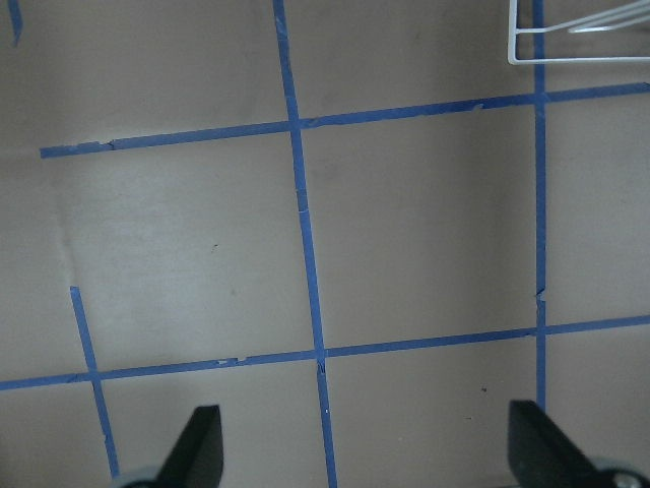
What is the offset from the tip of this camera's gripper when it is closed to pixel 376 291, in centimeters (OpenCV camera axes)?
(4.0, -0.8, 33.7)

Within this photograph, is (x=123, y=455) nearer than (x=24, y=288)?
No

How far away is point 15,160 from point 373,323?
1.300ft

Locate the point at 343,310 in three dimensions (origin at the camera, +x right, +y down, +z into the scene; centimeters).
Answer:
(1.8, 7.1, 50.1)

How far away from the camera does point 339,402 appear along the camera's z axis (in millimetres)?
524

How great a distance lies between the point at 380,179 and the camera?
47.1 centimetres

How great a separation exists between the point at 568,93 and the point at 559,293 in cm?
20.3

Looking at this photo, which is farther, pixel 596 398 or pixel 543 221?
pixel 596 398

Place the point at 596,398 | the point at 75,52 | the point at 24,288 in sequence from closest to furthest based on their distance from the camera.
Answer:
1. the point at 75,52
2. the point at 24,288
3. the point at 596,398

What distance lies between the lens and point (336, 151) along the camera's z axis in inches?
18.31

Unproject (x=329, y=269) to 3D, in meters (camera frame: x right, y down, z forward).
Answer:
(0.003, 0.027, 0.491)

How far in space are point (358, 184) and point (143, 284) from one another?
0.245m

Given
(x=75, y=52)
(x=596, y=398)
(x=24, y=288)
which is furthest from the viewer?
(x=596, y=398)

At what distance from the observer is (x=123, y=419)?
1.729 ft

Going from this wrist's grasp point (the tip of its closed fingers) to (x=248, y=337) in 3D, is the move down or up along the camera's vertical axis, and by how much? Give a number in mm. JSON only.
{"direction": "down", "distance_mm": 42}

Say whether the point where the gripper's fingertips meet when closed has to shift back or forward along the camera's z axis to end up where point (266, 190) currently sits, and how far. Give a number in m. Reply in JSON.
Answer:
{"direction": "forward", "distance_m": 0.313}

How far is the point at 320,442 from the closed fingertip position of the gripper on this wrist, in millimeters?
411

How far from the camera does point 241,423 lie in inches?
20.82

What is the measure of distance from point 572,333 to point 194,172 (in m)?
0.432

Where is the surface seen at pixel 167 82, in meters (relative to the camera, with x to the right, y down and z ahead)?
(-0.153, -0.154, 0.450)

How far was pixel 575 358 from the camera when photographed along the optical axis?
515mm

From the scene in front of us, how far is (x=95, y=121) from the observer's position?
0.457m

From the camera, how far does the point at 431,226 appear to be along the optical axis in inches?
18.97

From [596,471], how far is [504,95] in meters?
0.412

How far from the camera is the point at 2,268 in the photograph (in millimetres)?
488

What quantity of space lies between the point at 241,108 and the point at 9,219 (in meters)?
0.262

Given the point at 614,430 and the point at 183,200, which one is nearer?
the point at 183,200
